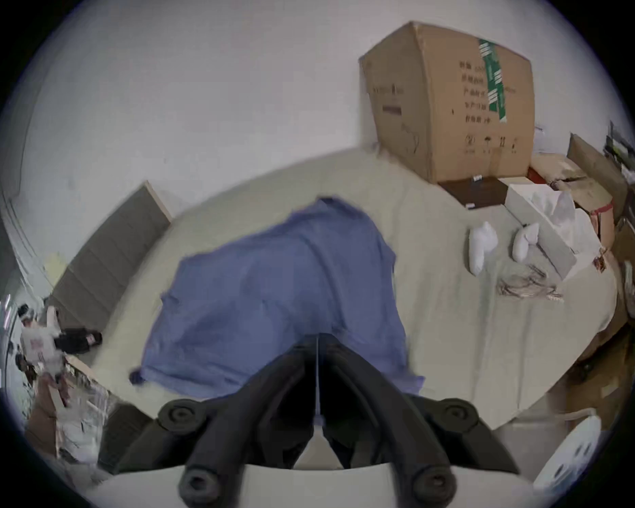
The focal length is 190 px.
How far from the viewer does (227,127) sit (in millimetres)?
850

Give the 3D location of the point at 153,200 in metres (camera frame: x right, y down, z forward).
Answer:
(-1.164, -0.386, 1.011)

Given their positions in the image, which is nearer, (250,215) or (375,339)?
(375,339)

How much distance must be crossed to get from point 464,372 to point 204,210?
1.237 meters

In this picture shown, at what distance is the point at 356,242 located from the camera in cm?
40.3

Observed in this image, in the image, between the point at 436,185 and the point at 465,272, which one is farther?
the point at 436,185

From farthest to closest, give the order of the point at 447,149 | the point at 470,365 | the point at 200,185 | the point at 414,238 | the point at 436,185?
the point at 200,185 > the point at 436,185 > the point at 447,149 > the point at 414,238 > the point at 470,365

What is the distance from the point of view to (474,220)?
0.367 meters

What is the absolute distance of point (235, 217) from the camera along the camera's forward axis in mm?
736

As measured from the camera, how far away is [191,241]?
0.730 meters

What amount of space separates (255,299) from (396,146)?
0.806 metres

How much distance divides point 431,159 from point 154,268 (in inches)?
46.68

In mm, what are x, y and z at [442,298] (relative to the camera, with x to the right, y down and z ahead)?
(211, 74, 277)

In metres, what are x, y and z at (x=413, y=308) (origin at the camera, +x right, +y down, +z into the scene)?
(0.157, 0.088, 0.283)

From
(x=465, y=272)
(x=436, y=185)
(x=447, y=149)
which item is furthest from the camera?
(x=436, y=185)

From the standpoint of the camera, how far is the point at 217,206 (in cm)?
92.9

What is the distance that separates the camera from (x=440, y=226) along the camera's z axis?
389 millimetres

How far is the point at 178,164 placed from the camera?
94.6 cm

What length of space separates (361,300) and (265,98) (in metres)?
1.055

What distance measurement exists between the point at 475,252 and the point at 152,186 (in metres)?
1.714

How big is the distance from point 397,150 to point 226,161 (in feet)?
3.054

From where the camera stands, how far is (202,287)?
468 millimetres
